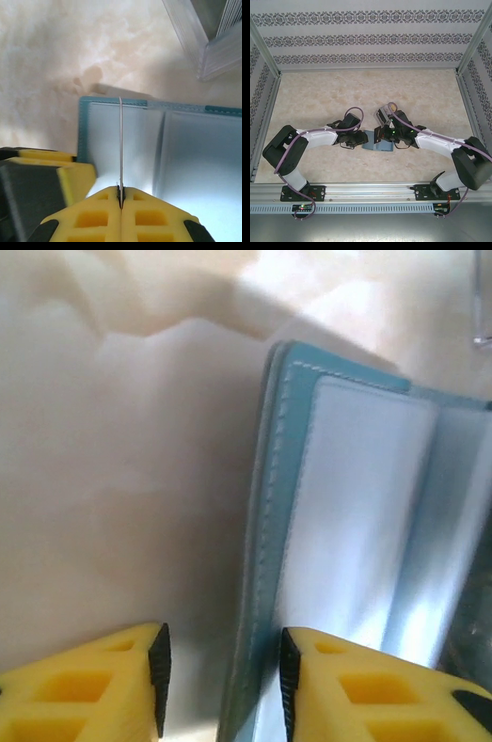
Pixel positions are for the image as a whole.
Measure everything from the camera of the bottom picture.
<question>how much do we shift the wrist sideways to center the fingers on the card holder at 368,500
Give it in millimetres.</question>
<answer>About 37 mm to the right, I think.</answer>
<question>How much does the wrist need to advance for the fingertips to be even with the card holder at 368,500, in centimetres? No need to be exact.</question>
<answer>Roughly 3 cm ahead of the tips.</answer>
